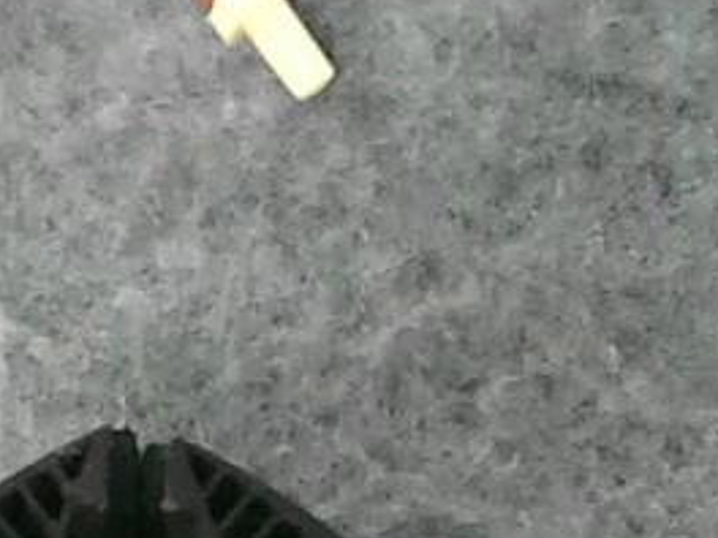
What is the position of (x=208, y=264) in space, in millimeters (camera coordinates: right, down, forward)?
(-17, 0, 138)

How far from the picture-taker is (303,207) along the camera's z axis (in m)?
0.140

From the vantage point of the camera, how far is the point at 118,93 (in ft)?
0.455

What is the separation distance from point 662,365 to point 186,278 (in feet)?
0.180

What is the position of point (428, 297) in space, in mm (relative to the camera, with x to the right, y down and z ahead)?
(8, 3, 141)

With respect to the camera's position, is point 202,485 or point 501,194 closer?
point 202,485

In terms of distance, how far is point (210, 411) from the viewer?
0.135 metres

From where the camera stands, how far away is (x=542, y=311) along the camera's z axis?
0.467 ft

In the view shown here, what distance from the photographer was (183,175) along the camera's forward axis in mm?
138

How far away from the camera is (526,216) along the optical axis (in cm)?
14.4

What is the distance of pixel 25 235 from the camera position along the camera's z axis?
5.32 inches

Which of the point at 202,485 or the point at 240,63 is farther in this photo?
the point at 240,63

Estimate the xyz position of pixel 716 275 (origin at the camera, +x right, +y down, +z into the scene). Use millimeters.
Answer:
(41, 1, 146)

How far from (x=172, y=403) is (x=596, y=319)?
0.161 feet

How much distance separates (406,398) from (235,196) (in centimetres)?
3.0

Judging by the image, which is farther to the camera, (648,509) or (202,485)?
(648,509)

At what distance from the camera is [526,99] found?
14.5cm

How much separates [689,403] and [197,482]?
5.9cm

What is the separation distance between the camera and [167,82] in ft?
0.458

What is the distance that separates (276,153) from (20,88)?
0.099 ft

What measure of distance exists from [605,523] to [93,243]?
0.065 meters
